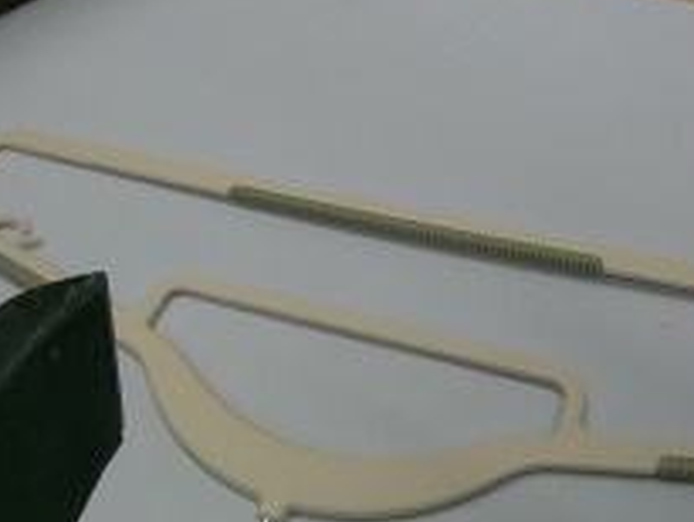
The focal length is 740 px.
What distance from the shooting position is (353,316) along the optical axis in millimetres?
254

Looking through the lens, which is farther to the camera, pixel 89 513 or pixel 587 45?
pixel 587 45

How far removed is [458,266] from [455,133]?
8.0cm

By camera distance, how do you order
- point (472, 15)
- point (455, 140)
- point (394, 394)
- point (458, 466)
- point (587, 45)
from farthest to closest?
point (472, 15)
point (587, 45)
point (455, 140)
point (394, 394)
point (458, 466)

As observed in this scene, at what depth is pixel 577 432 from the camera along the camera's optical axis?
216 millimetres

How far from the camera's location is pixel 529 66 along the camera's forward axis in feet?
1.17

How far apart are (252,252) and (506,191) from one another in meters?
0.10

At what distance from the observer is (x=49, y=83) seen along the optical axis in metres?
0.38

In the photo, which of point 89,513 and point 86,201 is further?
point 86,201

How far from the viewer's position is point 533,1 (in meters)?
0.40

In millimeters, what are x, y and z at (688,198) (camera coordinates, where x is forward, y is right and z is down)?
(284, 135, -25)

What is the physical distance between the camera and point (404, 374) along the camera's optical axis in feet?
0.78

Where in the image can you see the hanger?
(411, 232)

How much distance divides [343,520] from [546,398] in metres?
0.07

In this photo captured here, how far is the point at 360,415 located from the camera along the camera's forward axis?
229 millimetres

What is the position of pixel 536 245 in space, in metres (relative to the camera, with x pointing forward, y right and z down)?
(0.270, 0.070, -0.006)

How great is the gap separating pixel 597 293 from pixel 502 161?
0.08 meters

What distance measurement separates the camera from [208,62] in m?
0.38
